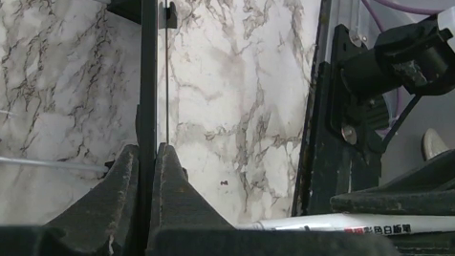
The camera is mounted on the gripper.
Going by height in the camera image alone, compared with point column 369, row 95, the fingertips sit lower.
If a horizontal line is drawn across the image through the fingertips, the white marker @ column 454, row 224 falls below it.
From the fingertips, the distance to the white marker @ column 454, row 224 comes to 12.4 cm.
